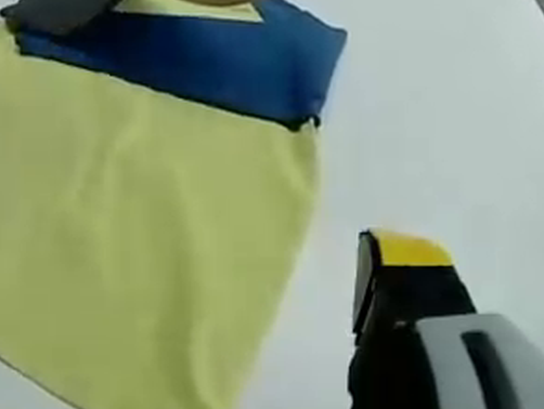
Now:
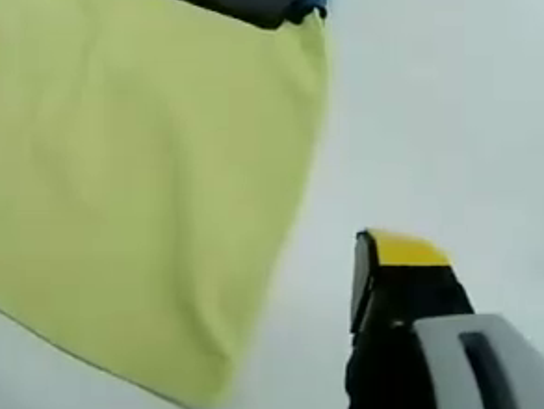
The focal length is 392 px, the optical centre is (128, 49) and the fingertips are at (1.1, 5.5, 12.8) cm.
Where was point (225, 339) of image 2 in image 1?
[216, 401]
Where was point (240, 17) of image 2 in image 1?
[244, 120]
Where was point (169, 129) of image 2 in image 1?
[174, 229]
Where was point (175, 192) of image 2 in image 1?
[177, 280]
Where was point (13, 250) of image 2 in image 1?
[25, 315]
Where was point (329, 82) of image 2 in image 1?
[321, 187]
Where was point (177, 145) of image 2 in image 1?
[181, 240]
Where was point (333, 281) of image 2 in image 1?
[313, 364]
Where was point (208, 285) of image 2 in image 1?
[201, 355]
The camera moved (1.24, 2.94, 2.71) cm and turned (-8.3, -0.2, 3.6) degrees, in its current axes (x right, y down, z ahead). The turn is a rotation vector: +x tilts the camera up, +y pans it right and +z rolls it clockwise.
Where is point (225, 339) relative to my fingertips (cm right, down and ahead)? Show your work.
In image 1: (216, 401)
Lens distortion: too large to triangulate
Depth by eye ≈ 12.6 cm
Right of the camera ≈ 4.0 cm
Down from the camera ≈ 12.0 cm
From the fingertips = (right, down, depth) - fingertips = (4.0, 12.0, 12.6) - (1.1, 5.5, 12.8) = (2.9, 6.5, -0.2) cm
Between the fingers? no
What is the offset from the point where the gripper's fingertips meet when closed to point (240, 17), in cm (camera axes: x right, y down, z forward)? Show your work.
In image 1: (244, 120)
Lens distortion: too large to triangulate
Depth by eye ≈ 25.4 cm
Right of the camera ≈ 7.5 cm
Down from the camera ≈ -2.1 cm
From the fingertips = (right, down, depth) - fingertips = (7.5, -2.1, 25.4) - (1.1, 5.5, 12.8) = (6.4, -7.6, 12.6) cm
Between the fingers? no
